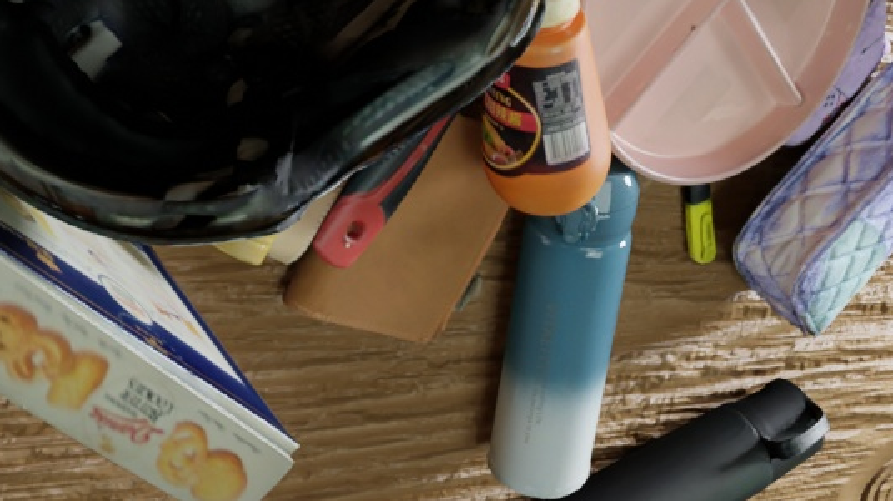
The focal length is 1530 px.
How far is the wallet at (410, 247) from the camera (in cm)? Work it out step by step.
Edge pixels: (285, 305), (480, 132)
Physical size across the line of sight ≈ 13.9 cm
Size in pixels = sqrt((480 - 285)^2 + (305 - 132)^2) = 261 px
Depth = focal length * physical size / size in pixels = 1530 * 13.9 / 261 = 81.5 cm
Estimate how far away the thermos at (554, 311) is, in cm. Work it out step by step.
Edge pixels: (615, 164), (558, 499)
Physical size across the line of sight ≈ 19.9 cm
Size in pixels = sqrt((615 - 558)^2 + (499 - 164)^2) = 340 px
Depth = focal length * physical size / size in pixels = 1530 * 19.9 / 340 = 89.5 cm
